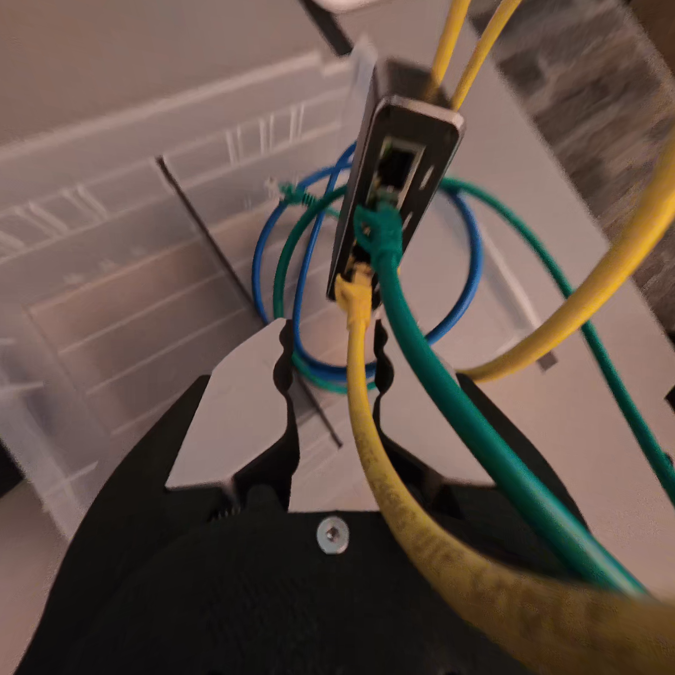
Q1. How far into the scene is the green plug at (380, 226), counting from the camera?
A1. About 10.7 centimetres.

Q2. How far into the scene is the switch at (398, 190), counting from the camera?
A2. About 11.7 centimetres.

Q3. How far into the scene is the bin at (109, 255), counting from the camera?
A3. About 20.4 centimetres.

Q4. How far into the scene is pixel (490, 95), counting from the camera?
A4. About 32.6 centimetres.

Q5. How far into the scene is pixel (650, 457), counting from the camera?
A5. About 13.3 centimetres.

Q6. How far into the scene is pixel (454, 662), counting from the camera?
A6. About 3.8 centimetres.

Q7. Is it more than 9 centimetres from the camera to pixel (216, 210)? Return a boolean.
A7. true

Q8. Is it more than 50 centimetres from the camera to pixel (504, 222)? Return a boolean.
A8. false

